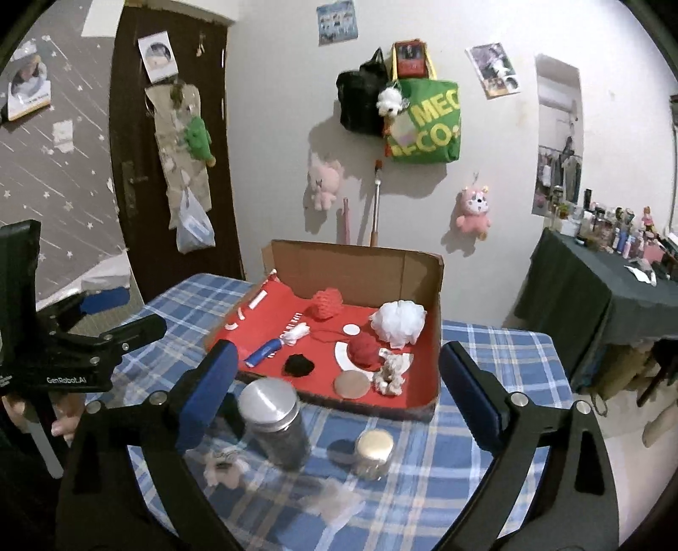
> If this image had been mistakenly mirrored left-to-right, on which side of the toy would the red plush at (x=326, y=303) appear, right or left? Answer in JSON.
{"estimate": "right"}
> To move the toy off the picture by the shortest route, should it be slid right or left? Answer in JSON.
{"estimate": "right"}
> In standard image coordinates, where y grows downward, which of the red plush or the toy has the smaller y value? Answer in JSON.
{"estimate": "the toy"}
